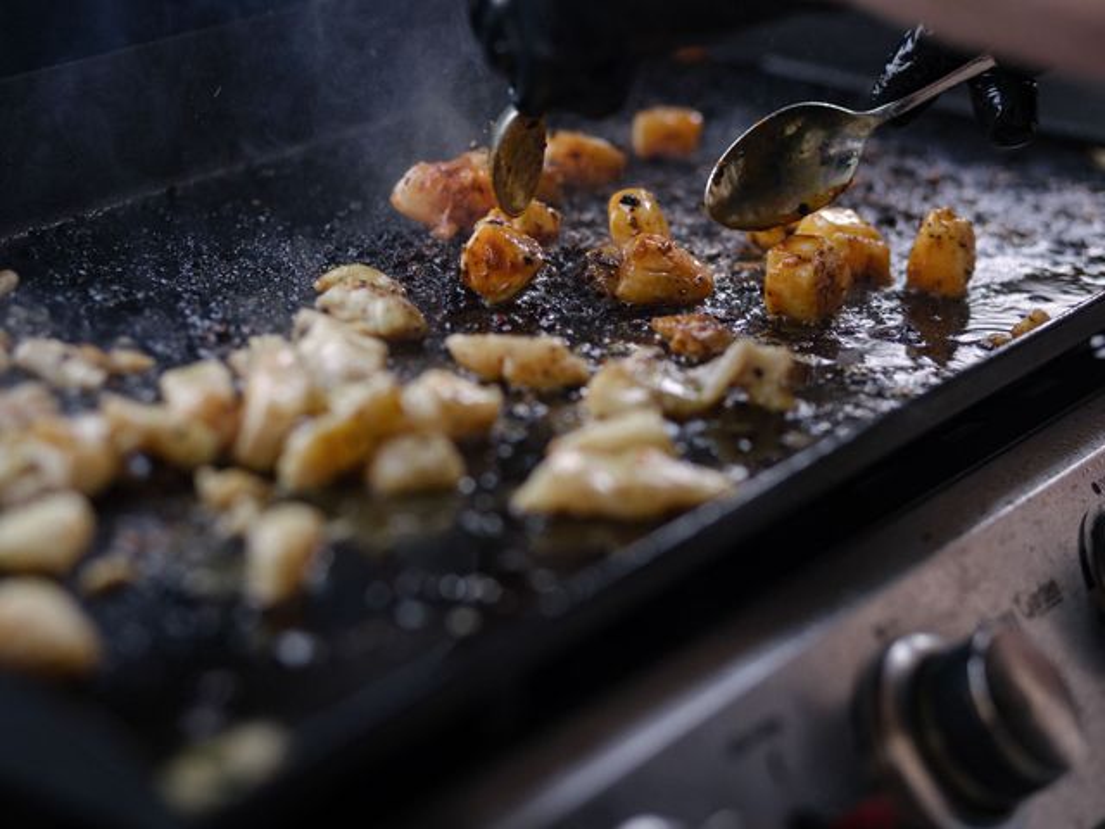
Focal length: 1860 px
Edge to edge, the stove control knob at (969, 724) spans 2.2 in.
Edge to edge, the metal spoon at (803, 156) spans 1.5 in.
The metal spoon at (803, 156) lies at roughly 26.9 in from the camera.
Between the stove control knob at (969, 724) and the black glove at (986, 90), the one that comes first in depth is the stove control knob.
